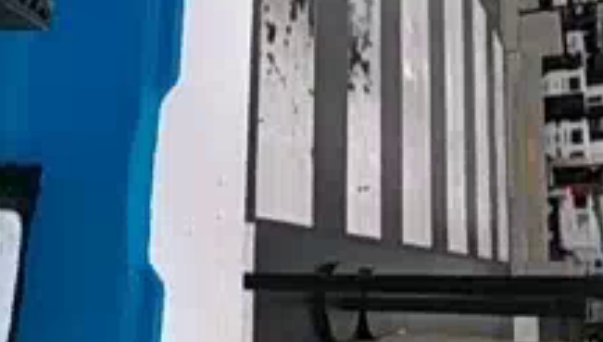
i need the depth for pixel x=9, y=201
Give it in cm. Return JSON.
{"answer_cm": 23}

Which is closest to the camera between pixel x=318, y=304 and pixel x=176, y=95? Return JSON.
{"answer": "pixel x=176, y=95"}

I want to know how far pixel x=307, y=234 is from the camera. Give it in cm. Return JSON.
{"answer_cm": 212}

How far does pixel x=337, y=18 lie from the point of view of this shot (cm)? Return JSON.
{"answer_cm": 248}

Check whether the distance from the camera to pixel x=454, y=293 exceeds 60cm. Return JSON.
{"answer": true}

Distance of pixel x=165, y=1 from the lens (cm)? Return JSON.
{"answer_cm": 27}

